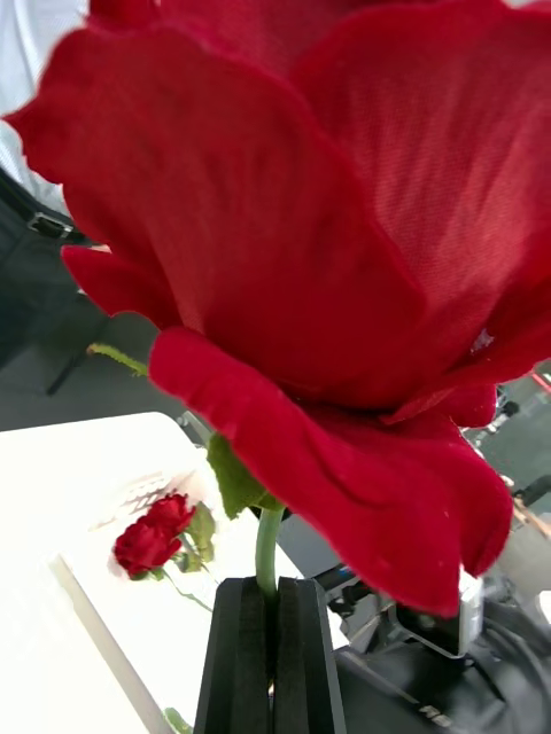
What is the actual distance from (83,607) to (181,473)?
26.0 cm

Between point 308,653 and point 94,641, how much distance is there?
0.58 m

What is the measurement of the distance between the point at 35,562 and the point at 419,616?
0.50 m

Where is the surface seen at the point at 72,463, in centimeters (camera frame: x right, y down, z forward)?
(-32.7, 15.9, 73.3)

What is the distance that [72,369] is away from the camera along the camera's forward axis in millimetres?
2101

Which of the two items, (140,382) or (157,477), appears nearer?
(157,477)

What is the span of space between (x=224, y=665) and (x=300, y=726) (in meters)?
0.02

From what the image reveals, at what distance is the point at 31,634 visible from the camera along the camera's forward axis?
1.628 ft

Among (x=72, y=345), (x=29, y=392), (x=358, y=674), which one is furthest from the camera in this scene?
(x=72, y=345)

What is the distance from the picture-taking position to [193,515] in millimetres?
752

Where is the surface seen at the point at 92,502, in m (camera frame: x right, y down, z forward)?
(-0.237, 0.179, 0.587)

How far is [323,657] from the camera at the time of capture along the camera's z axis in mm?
81

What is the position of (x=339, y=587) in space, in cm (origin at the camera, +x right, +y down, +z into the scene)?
(17.0, 57.0, 115.4)

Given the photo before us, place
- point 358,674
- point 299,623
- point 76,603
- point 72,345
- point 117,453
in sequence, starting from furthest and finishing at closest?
1. point 72,345
2. point 117,453
3. point 76,603
4. point 358,674
5. point 299,623

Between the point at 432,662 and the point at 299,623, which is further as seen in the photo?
the point at 432,662

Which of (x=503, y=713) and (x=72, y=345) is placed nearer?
(x=503, y=713)

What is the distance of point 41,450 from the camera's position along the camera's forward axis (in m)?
0.71

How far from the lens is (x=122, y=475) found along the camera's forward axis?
618mm

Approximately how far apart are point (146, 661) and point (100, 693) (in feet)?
0.23

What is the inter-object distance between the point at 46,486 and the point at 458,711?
60.9cm

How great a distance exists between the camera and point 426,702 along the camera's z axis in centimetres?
22.8

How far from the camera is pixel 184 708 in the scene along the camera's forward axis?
0.55 metres

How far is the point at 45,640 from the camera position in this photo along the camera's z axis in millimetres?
502
